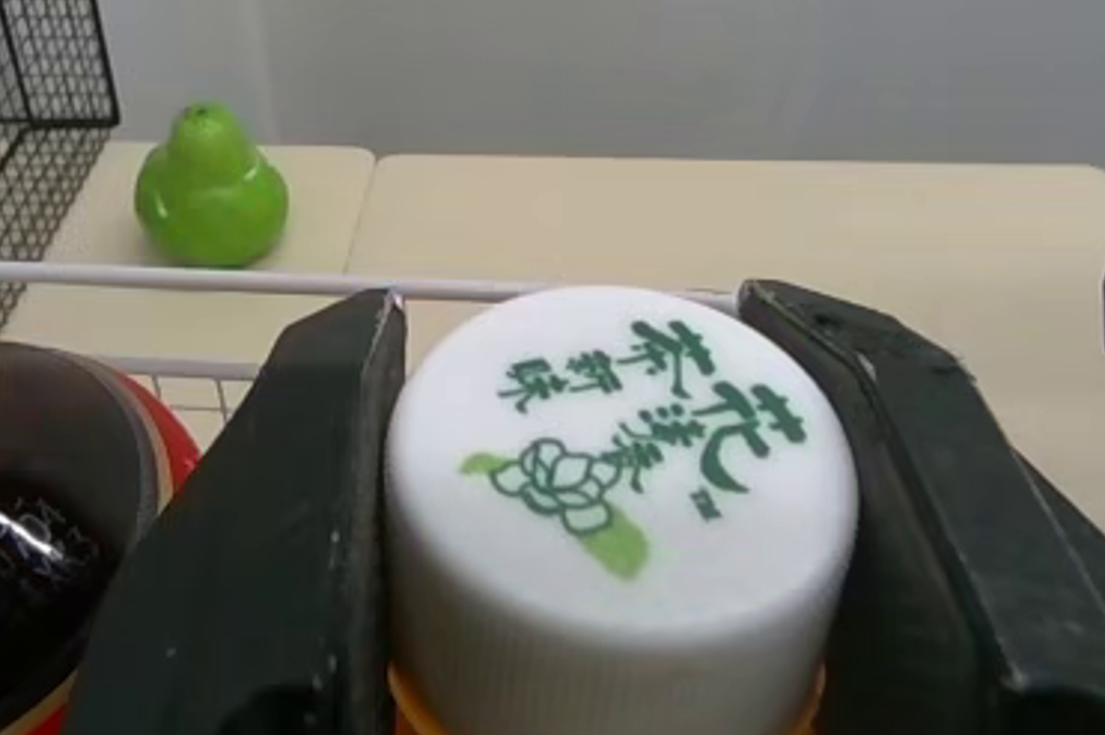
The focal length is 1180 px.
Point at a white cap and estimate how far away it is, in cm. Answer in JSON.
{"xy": [621, 477], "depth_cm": 7.4}
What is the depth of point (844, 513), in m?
0.07
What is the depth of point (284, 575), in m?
0.06
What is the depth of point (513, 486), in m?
0.07
